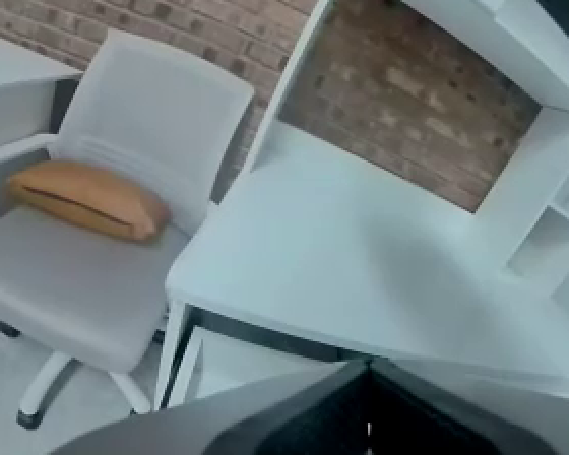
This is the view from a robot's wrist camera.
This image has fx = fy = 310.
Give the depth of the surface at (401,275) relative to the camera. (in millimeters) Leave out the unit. 501
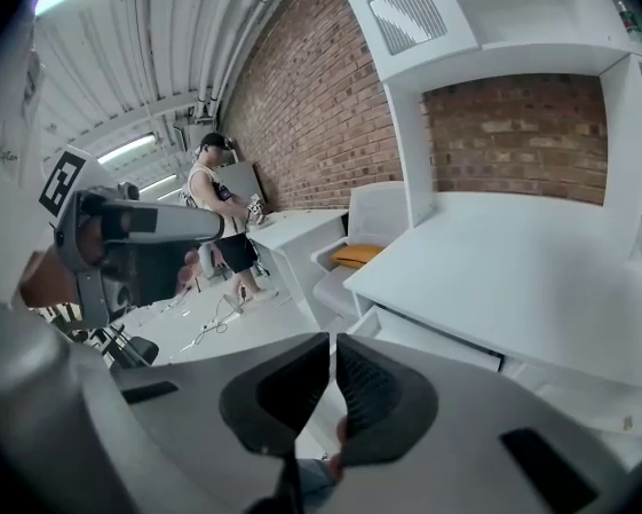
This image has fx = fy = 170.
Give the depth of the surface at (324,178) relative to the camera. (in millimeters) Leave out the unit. 1229
